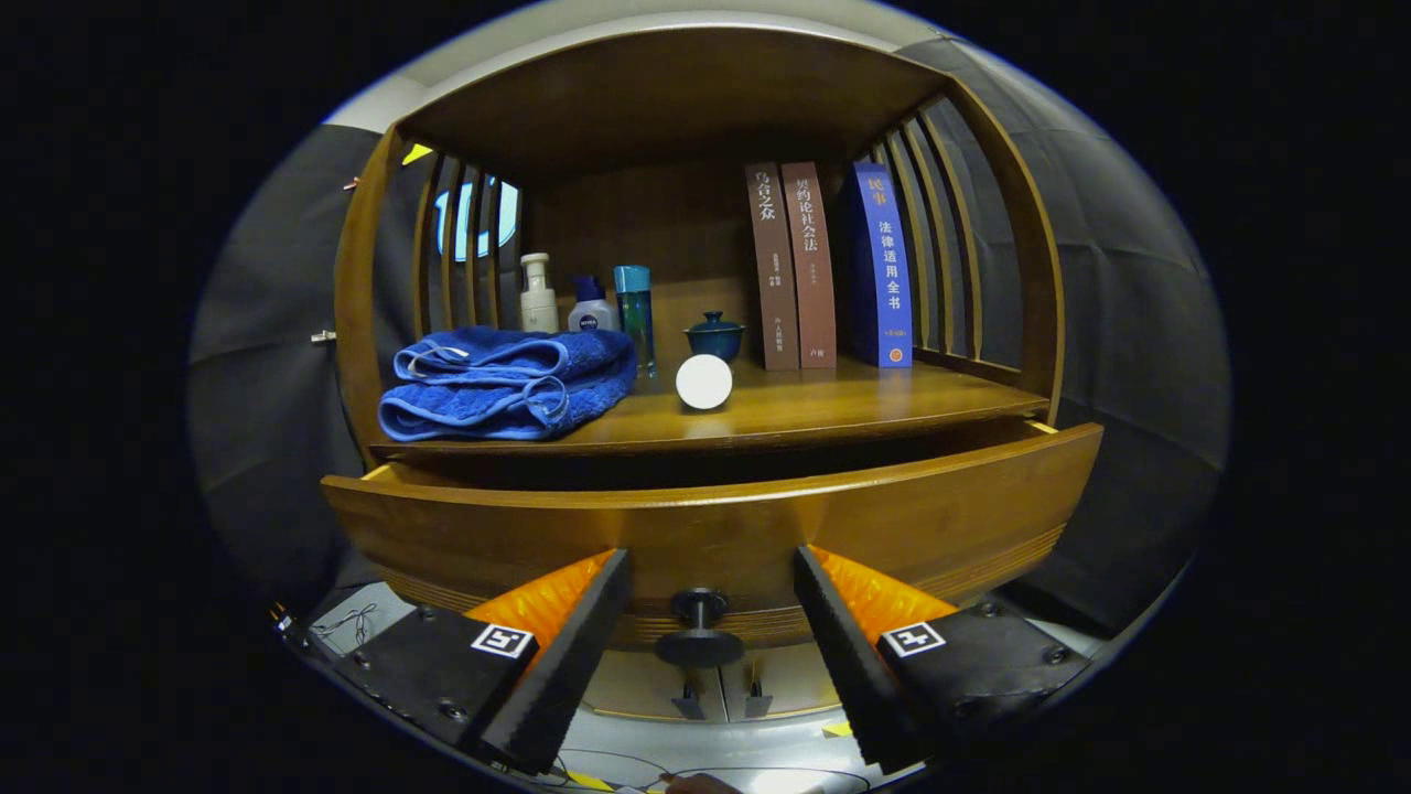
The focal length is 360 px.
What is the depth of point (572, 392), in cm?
22.7
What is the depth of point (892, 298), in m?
0.319
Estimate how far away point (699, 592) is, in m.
0.141
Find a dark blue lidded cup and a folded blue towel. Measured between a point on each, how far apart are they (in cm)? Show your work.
Dark blue lidded cup: at (714, 334), depth ≈ 38.7 cm
Folded blue towel: at (507, 379), depth ≈ 19.8 cm
Difference in the image plane ≈ 14.9 cm
Depth difference = 38.7 − 19.8 = 18.9 cm
Total distance = √(difference in the image plane² + depth difference²) = √(14.9² + 18.9²) = 24.1 cm
